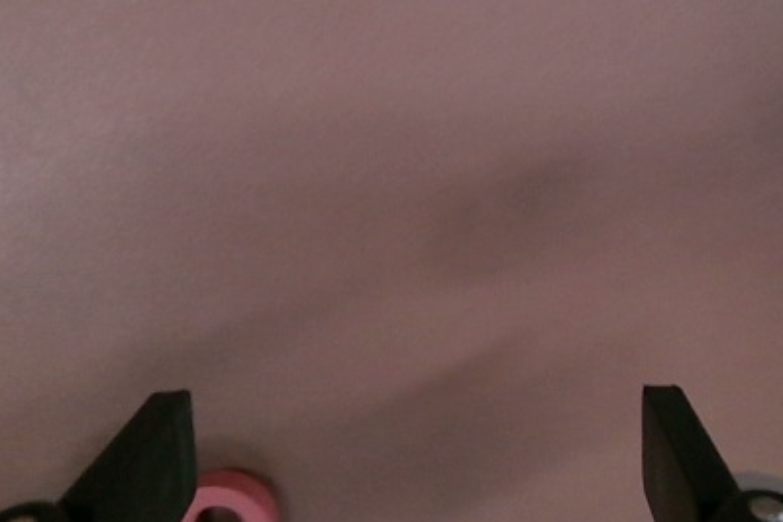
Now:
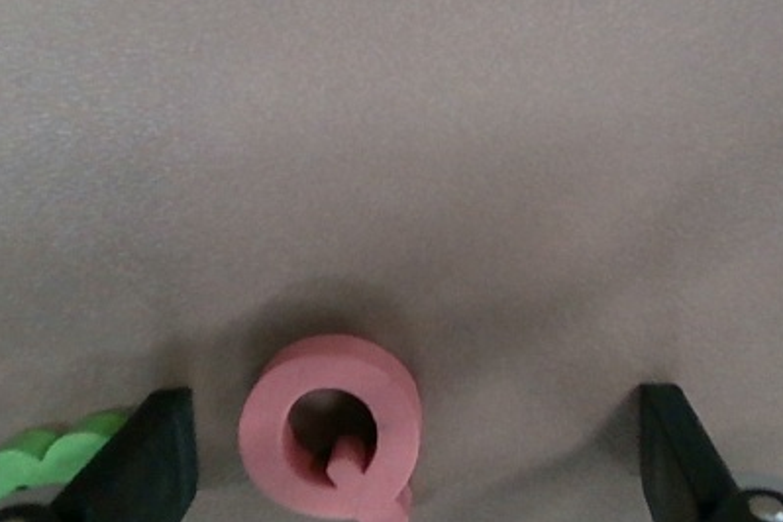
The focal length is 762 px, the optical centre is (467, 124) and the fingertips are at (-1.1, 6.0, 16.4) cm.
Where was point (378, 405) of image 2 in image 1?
[248, 517]
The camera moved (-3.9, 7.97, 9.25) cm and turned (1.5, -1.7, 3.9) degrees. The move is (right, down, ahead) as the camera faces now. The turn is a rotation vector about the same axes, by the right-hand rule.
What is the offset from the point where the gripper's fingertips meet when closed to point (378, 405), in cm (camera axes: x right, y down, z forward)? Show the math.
Match in image 1: (248, 517)
Lens distortion: small
Without the rotation = (248, 517) rotated by (-1.5, 1.7, -3.9) degrees = (297, 553)
Disparity in y = 553 - 405 = 148 px
Pixels from centre = 553 - 124 = 429 px
Depth = (focal length * move down - pixels from centre * move ahead) / disparity = (762 * 7.97 - 429 * 9.25) / 148 = (6073.14 - 3968.25) / 148 = 2104.89 / 148 = 14.2 cm
Right of the camera = (x - centre x) * depth / focal length = (378 - 467) * 14.2 / 762 = -1.7 cm
Down from the camera = (y - centre y) * depth / focal length = (405 - 124) * 14.2 / 762 = 5.2 cm
Offset = (right, down, depth) - fingertips = (-1.7, 5.2, 14.2) - (-1.1, 6.0, 16.4) = (-0.6, -0.8, -2.2) cm
Between the fingers? yes
